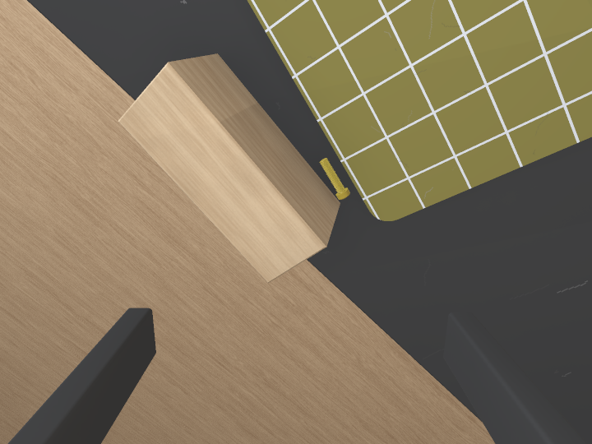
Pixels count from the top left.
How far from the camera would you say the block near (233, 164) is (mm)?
Maybe 174 mm.
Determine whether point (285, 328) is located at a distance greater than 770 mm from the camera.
yes
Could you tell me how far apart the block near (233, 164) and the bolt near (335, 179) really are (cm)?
They're about 6.6 cm apart.
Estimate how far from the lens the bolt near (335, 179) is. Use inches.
8.6 in from the camera.
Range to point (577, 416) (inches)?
Maybe 10.2 in.
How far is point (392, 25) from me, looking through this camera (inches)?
The depth is 7.1 in.
